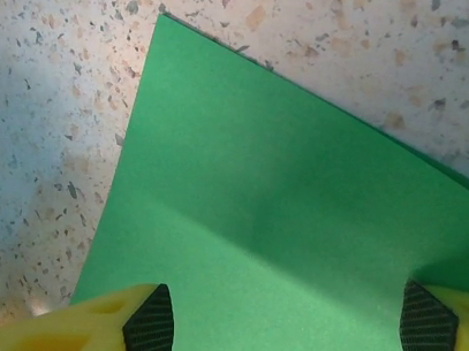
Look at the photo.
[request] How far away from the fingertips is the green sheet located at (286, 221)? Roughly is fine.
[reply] Approximately 2 centimetres.
